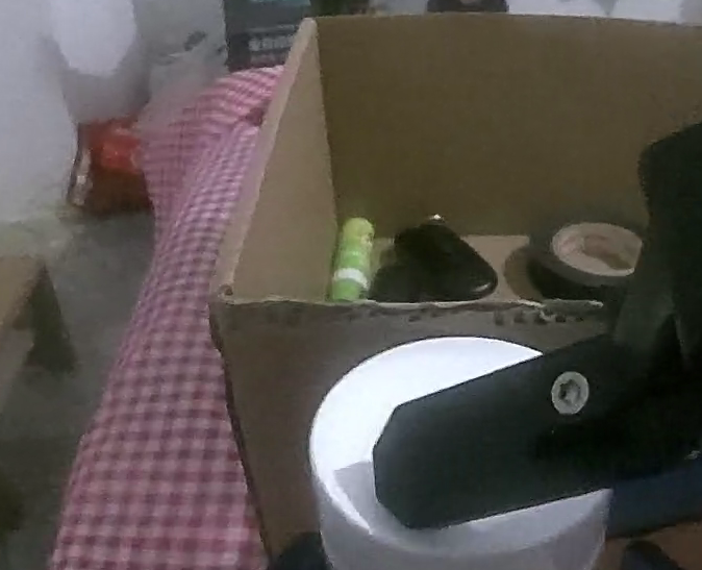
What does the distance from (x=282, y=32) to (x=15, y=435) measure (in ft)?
2.179

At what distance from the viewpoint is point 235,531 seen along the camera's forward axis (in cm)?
23.6

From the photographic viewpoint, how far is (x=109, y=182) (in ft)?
4.280

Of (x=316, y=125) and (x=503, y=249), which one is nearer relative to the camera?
(x=316, y=125)

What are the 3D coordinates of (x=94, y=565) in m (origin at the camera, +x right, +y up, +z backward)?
(-0.084, -0.085, -0.228)

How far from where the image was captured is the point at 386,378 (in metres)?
0.135

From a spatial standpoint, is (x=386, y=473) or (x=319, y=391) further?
(x=319, y=391)

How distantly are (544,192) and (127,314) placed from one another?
2.919 ft

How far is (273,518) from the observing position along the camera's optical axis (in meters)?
0.180

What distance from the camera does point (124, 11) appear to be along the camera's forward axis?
157.4 centimetres

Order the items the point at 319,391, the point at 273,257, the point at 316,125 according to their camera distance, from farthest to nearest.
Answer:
the point at 316,125 → the point at 273,257 → the point at 319,391

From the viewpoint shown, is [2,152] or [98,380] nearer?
[98,380]

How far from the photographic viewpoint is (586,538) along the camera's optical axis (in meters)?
0.109

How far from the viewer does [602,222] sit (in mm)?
347

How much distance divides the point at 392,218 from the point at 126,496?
177 millimetres

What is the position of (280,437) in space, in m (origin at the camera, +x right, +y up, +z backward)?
(-0.015, -0.032, -0.164)

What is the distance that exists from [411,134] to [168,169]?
10.88 inches

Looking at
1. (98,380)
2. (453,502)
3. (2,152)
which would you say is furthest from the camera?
(2,152)

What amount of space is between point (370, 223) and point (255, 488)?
0.198m

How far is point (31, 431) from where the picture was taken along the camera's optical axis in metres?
0.939

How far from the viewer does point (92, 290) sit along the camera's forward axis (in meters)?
1.189

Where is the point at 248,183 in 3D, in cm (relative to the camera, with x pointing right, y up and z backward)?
(-2.5, 2.5, -19.1)

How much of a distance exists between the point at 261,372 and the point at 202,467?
12.0 cm
